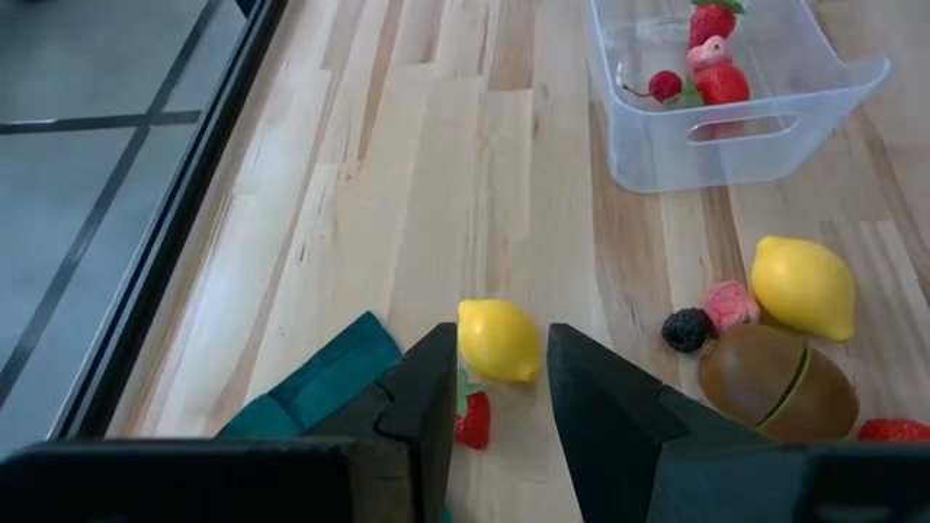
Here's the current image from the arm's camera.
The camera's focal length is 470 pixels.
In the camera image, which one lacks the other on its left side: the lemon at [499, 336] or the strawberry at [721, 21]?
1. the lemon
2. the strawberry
1. the lemon
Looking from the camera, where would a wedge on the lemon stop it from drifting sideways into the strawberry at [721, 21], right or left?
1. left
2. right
2. right
